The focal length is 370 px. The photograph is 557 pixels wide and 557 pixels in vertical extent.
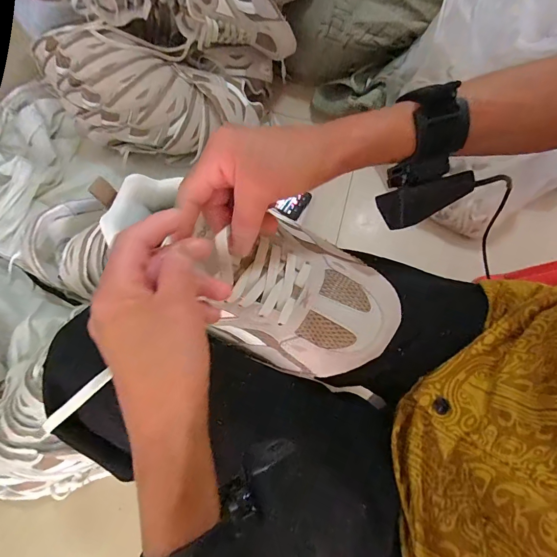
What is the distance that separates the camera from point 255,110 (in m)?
0.684

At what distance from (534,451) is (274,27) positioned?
68.6 centimetres

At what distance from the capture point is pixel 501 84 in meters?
0.239

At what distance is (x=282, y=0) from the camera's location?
62.5 cm

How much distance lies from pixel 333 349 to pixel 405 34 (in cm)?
70.4

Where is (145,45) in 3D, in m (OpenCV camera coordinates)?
(-0.237, -0.416, 0.655)

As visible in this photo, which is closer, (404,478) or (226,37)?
(404,478)

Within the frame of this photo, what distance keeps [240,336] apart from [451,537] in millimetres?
210

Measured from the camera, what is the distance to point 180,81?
25.63 inches

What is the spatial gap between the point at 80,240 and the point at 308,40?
564mm

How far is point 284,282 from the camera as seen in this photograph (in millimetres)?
292

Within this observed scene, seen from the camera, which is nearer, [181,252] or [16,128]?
[181,252]

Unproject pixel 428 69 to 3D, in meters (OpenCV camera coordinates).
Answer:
(0.281, -0.393, 0.690)

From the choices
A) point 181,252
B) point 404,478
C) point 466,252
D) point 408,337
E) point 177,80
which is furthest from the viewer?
point 466,252

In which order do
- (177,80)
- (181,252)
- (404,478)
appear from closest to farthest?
1. (181,252)
2. (404,478)
3. (177,80)

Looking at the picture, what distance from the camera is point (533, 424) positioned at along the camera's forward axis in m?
0.245

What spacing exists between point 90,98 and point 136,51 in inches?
4.50

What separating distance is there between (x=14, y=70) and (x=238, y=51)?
500 millimetres

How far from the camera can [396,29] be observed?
0.703m

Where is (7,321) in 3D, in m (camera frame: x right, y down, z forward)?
(-0.491, 0.078, 0.665)

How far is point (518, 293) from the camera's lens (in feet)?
1.069

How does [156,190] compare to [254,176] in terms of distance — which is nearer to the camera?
[254,176]

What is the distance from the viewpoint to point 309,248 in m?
0.313
